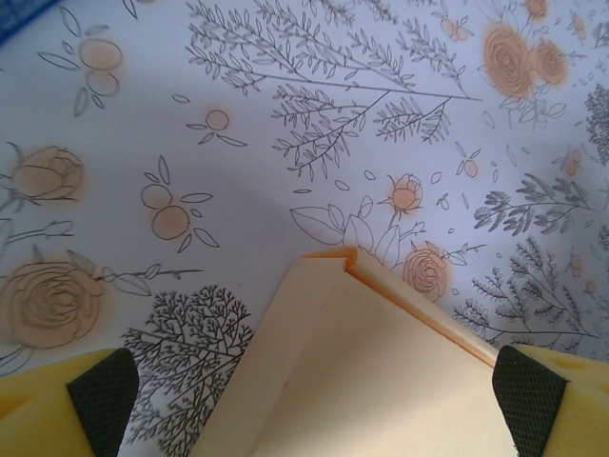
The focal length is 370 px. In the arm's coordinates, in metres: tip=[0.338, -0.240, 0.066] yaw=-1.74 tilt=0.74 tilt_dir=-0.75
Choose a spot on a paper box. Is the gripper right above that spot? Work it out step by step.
Paper box: at (381, 371)
Spot straight below the gripper: (309, 362)
Gap right in the picture ≈ 0.022 m
Gap up in the picture ≈ -0.004 m
Picture right, in the arm's axes = (cos(yaw), sin(yaw)) = (cos(-1.74), sin(-1.74)) = (-0.168, -0.986)
Picture up, in the arm's axes = (-sin(yaw), cos(yaw)) = (0.986, -0.168)
Move = gap right · picture right + gap up · picture up = 0.022 · (-0.168, -0.986) + (-0.004) · (0.986, -0.168) = (-0.008, -0.021) m
Goal = tip + move = (0.338, -0.240) + (-0.008, -0.021) = (0.330, -0.261) m
Length of the move = √((-0.008)² + (-0.021)²) = 0.022 m
Lined up (within 0.02 m)? 0.022 ≥ 0.02, so no
